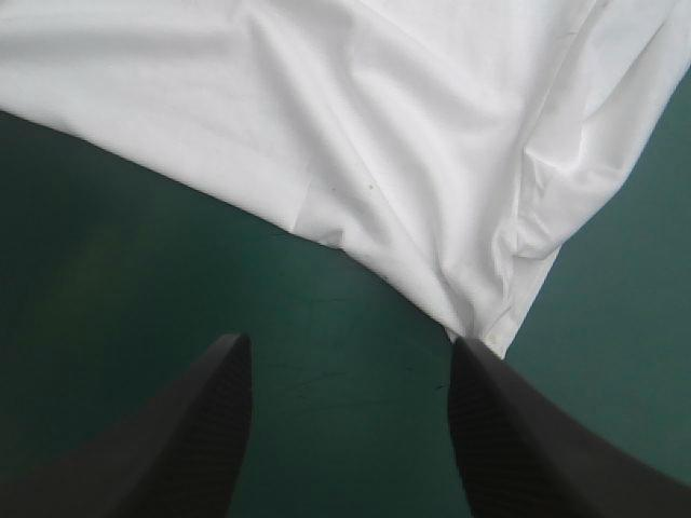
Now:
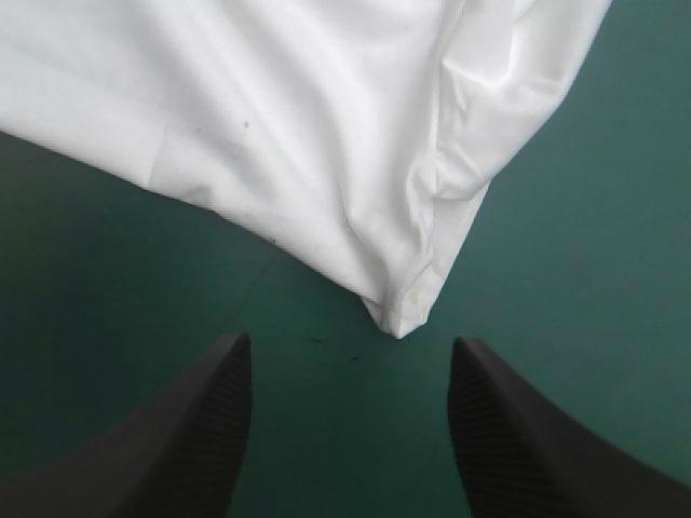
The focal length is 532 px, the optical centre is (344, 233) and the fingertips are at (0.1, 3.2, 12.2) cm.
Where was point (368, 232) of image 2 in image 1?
[458, 280]
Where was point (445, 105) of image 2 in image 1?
[526, 183]
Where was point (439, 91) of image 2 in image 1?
[521, 172]
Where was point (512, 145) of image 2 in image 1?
[580, 217]
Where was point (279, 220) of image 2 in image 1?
[391, 262]
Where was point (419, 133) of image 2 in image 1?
[503, 204]
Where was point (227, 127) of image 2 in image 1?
[355, 188]
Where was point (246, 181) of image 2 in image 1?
[368, 230]
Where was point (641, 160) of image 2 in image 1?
out of view
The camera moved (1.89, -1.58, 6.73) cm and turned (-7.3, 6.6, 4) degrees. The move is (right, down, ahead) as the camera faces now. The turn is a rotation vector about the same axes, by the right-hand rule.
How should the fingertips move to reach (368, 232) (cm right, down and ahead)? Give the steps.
Match in image 1: (458, 280)
Lens distortion: small
Corrected for the turn = (458, 280) rotated by (7.3, -6.6, -4) degrees = (396, 206)
Parallax in x = 396 - 368 = 28 px
Pixels from centre = 396 - 344 = 52 px
Depth = (focal length * move right - pixels from centre * move ahead) / parallax = (532 * 1.89 - 52 * 6.73) / 28 = (1005.48 - 349.96) / 28 = 655.52 / 28 = 23.4 cm
Right of the camera = (x - centre x) * depth / focal length = (368 - 344) * 23.4 / 532 = 1.1 cm
Down from the camera = (y - centre y) * depth / focal length = (232 - 233) * 23.4 / 532 = 0.0 cm
From the fingertips = (right, down, depth) - fingertips = (1.1, 0.0, 23.4) - (0.1, 3.2, 12.2) = (1.0, -3.2, 11.2) cm
If I closed now, would that point be between the fingertips? no
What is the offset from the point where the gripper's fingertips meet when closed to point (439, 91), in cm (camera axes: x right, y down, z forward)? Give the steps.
Match in image 1: (521, 172)
Lens distortion: small, but there's too little parallax to triangulate reliably
Depth ~ 23.1 cm
Right of the camera = (x - centre x) * depth / focal length = (439 - 344) * 23.1 / 532 = 4.1 cm
Down from the camera = (y - centre y) * depth / focal length = (91 - 233) * 23.1 / 532 = -6.2 cm
From the fingertips = (right, down, depth) - fingertips = (4.1, -6.2, 23.1) - (0.1, 3.2, 12.2) = (4.0, -9.4, 10.9) cm
If I closed now, would that point be between the fingertips? no
